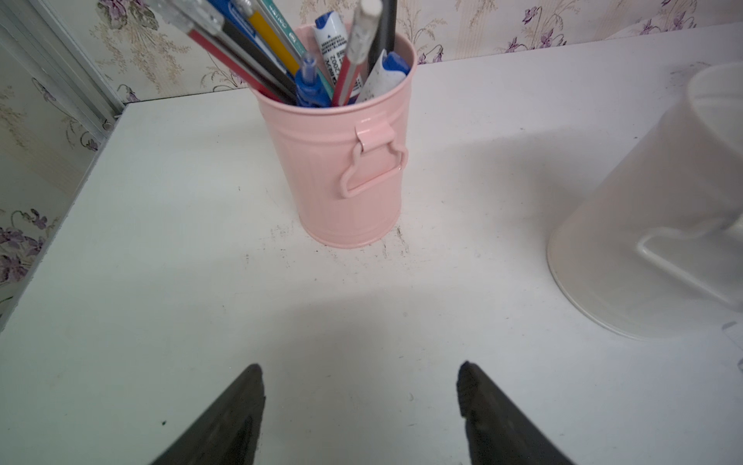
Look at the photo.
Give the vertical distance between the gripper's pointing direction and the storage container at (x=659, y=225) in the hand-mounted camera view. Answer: up 3.7 centimeters
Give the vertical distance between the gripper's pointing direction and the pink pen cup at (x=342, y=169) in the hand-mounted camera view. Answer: up 5.2 centimeters
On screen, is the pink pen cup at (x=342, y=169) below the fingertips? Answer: no
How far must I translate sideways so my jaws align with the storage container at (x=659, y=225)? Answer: right 13.1 centimeters
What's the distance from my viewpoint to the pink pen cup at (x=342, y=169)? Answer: 14.1 centimeters
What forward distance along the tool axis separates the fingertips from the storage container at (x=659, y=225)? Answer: 4.2 centimeters
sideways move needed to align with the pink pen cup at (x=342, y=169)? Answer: left 1.3 centimeters
